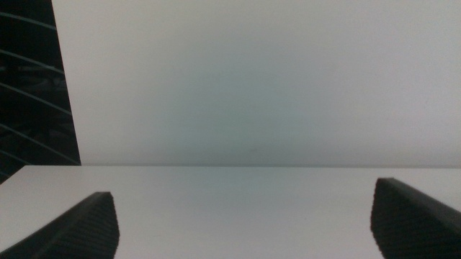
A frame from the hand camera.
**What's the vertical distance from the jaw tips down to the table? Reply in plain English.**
The tips are 21.1 centimeters up.

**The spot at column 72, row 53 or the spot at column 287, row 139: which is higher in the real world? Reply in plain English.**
It's the spot at column 72, row 53.

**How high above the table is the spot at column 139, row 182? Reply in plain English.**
It's 0.0 centimeters up.

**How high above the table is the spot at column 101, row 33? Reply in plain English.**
Its height is 23.2 centimeters.

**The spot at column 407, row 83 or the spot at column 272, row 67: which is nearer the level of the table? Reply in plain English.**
It's the spot at column 407, row 83.

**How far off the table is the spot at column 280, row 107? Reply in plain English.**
It's 10.2 centimeters up.

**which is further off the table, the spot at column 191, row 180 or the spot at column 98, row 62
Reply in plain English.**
It's the spot at column 98, row 62.

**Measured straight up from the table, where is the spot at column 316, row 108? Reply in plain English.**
Its height is 9.9 centimeters.

